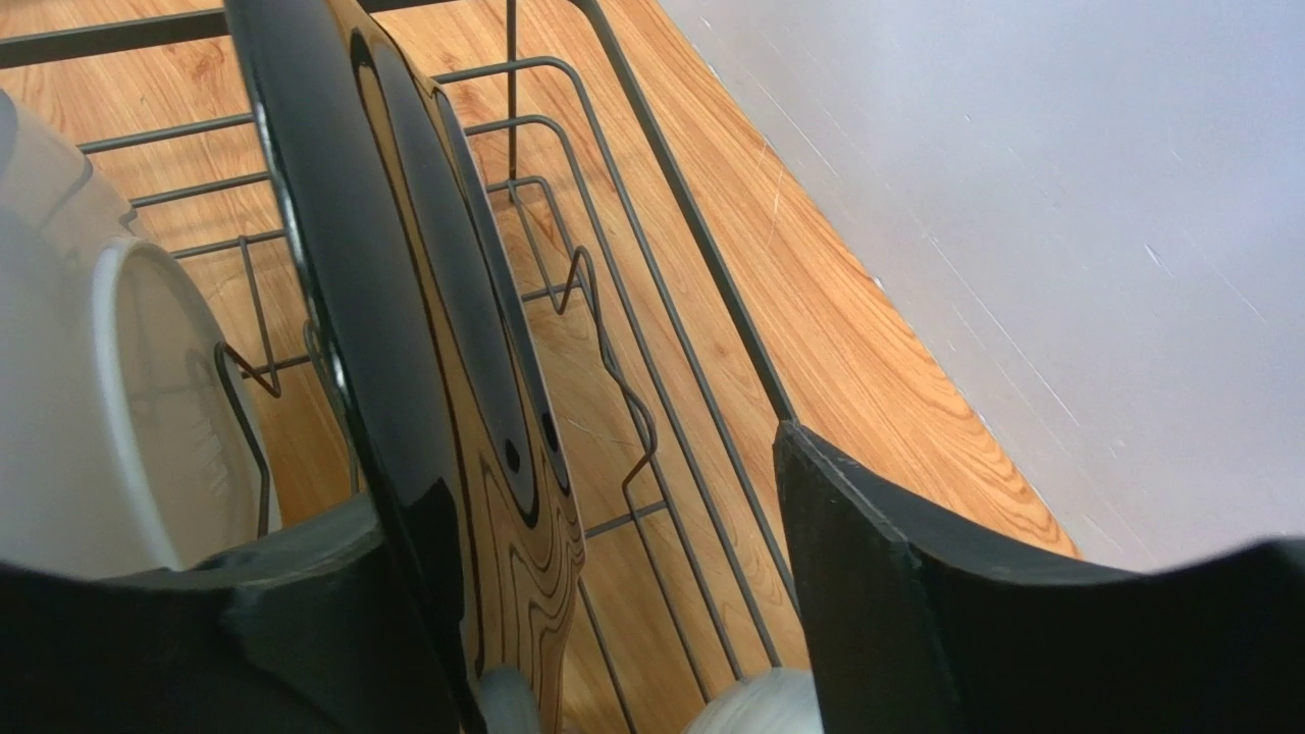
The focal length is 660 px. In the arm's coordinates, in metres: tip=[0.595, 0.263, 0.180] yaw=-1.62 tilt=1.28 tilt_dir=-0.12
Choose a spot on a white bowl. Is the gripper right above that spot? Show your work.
White bowl: pixel (92, 413)
Going straight down, the gripper lands at: (573, 533)
Error right in the image ≈ -0.105 m
Error up in the image ≈ -0.003 m
Image right, in the arm's axes = (cos(yaw), sin(yaw)) = (cos(-1.62), sin(-1.62)) = (-0.049, -0.999)
Image up, in the arm's axes = (-sin(yaw), cos(yaw)) = (0.999, -0.049)
Move = error right × image right + error up × image up = -0.105 × (-0.049, -0.999) + (-0.003) × (0.999, -0.049) = (0.002, 0.105) m
New position = tip + move = (0.595, 0.263) + (0.002, 0.105) = (0.597, 0.368) m
Distance to move = √(0.002² + 0.105²) = 0.105 m
Lined up (within 0.02 m)? 0.105 ≥ 0.02, so no
